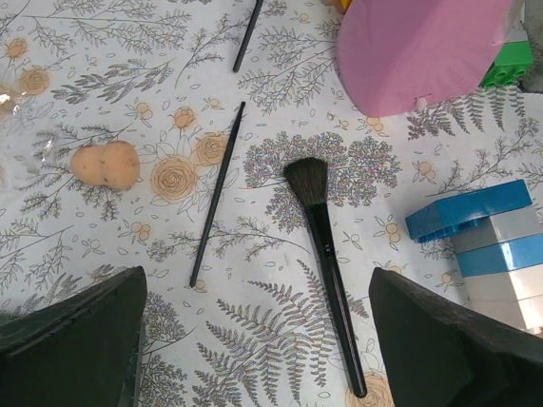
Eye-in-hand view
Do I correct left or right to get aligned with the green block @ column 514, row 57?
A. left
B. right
B. right
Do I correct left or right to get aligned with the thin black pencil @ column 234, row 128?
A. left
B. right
A. left
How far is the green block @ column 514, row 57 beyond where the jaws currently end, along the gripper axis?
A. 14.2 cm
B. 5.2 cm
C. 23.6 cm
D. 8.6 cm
C. 23.6 cm
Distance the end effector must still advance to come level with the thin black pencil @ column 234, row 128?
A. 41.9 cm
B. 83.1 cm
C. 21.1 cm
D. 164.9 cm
C. 21.1 cm
